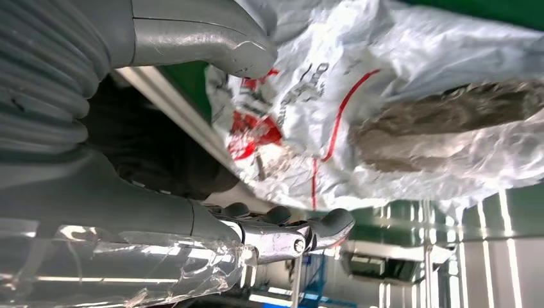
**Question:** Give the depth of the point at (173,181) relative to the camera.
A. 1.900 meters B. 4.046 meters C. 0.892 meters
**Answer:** C

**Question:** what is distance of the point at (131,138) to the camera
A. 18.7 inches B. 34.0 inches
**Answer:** B

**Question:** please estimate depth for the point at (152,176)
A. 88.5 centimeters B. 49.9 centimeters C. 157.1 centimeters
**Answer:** A

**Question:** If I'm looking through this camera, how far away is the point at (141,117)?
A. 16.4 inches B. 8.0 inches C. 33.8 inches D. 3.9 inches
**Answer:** C

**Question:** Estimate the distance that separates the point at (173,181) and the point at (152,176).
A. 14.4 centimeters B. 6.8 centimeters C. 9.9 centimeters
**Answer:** B

